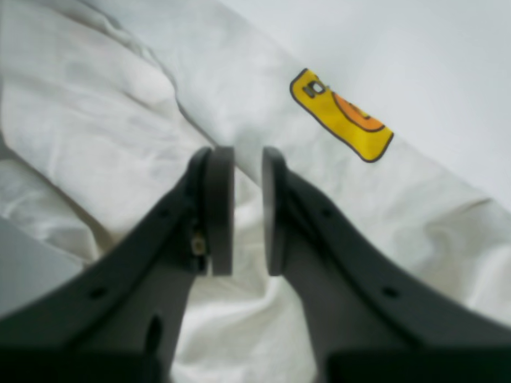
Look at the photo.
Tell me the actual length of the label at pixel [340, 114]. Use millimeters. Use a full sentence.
Based on the photo, the length of the label at pixel [340, 114] is estimated at 80 millimeters.

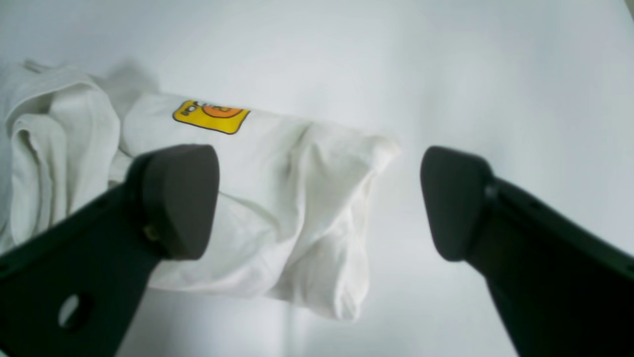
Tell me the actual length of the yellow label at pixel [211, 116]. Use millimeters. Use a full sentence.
Based on the photo, the length of the yellow label at pixel [211, 116] is estimated at 79 millimeters.

